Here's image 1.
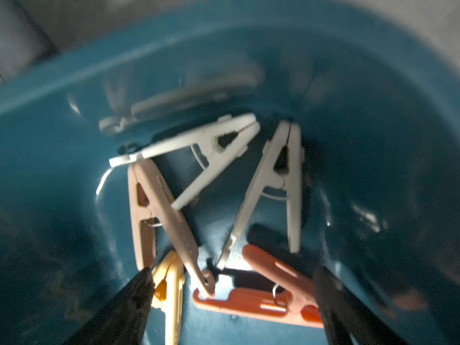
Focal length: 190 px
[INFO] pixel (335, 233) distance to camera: 10 centimeters
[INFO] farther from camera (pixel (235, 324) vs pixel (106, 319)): pixel (235, 324)
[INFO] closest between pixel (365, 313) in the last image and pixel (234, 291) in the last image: pixel (365, 313) in the last image
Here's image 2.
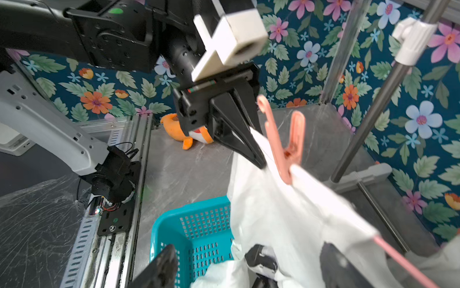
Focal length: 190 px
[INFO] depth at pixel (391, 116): 54 centimeters
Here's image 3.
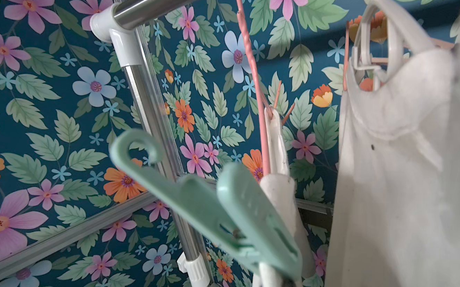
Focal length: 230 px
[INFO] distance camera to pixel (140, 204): 71 centimeters
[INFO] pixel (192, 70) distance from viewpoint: 59 centimeters
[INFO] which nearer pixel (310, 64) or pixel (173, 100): pixel (310, 64)
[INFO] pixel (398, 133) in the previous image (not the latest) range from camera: 52 centimeters
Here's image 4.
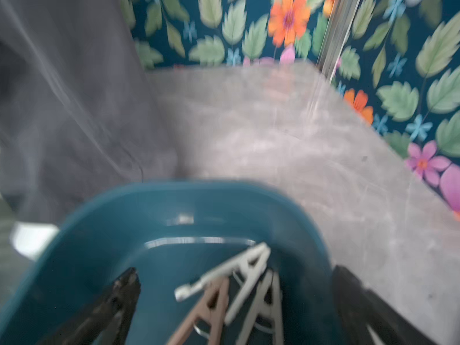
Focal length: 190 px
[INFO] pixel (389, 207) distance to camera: 21 centimeters
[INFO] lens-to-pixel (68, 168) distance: 15 centimeters
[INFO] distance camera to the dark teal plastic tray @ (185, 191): 14 centimeters
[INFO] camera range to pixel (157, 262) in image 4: 16 centimeters
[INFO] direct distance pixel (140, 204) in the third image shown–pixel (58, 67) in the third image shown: 36 centimeters
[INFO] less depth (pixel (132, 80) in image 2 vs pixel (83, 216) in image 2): pixel (83, 216) in image 2
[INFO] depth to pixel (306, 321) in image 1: 10 centimeters
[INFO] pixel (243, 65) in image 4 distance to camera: 43 centimeters
